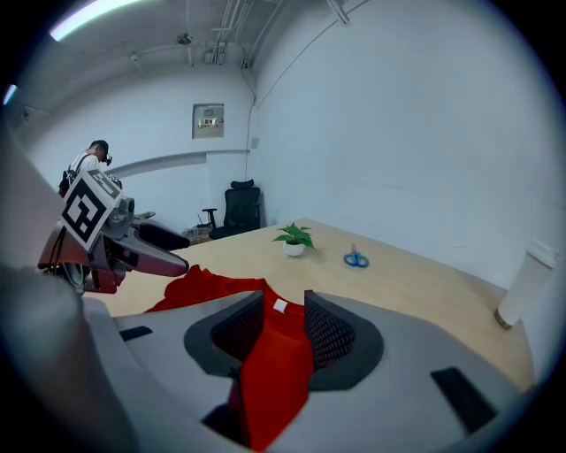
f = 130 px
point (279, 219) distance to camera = 1.526m
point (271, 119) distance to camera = 1.251m
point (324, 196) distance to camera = 0.842m
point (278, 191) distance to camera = 1.418m
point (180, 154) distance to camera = 1.461m
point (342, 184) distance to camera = 0.692m
